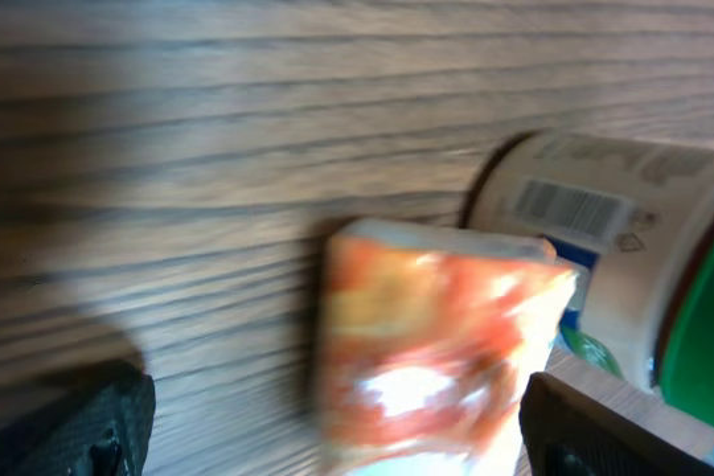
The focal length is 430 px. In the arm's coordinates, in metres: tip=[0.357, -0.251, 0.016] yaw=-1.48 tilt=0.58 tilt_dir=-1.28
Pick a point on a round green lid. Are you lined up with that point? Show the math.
Round green lid: at (709, 356)
Spot straight below the gripper: (279, 337)
Gap right in the image: about 0.065 m
Gap up in the image: about 0.011 m (measured in the arm's xy plane; from this camera angle, the point appears below the landing spot)
Image right, in the arm's axes = (cos(yaw), sin(yaw)) = (cos(-1.48), sin(-1.48)) = (0.091, -0.996)
Image up, in the arm's axes = (-sin(yaw), cos(yaw)) = (0.996, 0.091)
Move = gap right * image right + gap up * image up = 0.065 * (0.091, -0.996) + 0.011 * (0.996, 0.091) = (0.017, -0.064) m
New position = tip + move = (0.357, -0.251) + (0.017, -0.064) = (0.374, -0.315) m
Length of the move = sqrt(0.017^2 + (-0.064)^2) = 0.066 m
Lined up (within 0.02 m)? 0.066 >= 0.02, so no
